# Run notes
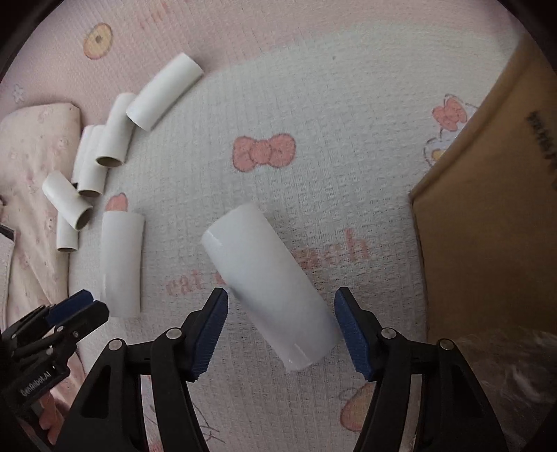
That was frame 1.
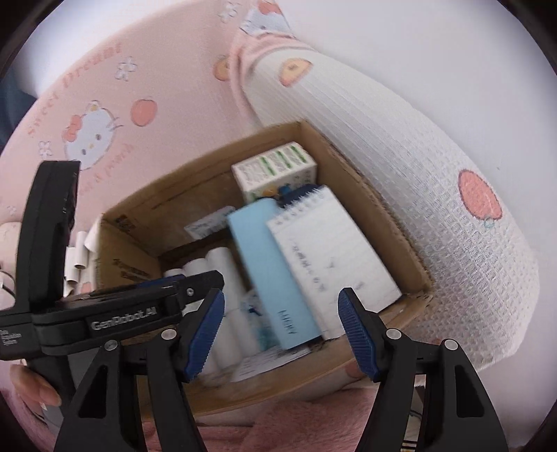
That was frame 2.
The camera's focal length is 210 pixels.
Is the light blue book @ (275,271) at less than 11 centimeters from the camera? no
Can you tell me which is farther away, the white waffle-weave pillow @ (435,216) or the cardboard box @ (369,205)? the cardboard box
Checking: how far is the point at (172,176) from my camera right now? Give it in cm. approx. 21.8 centimeters
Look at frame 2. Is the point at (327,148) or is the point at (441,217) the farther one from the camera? the point at (327,148)
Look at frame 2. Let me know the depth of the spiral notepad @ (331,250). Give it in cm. approx. 17.7 centimeters
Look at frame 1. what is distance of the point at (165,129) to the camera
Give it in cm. approx. 18.3 centimeters
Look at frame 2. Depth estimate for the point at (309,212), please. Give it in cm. approx. 19.4 centimeters
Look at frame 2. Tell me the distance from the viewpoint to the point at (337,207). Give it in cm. approx. 18.6 centimeters
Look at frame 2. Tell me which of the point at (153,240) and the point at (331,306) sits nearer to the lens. the point at (331,306)
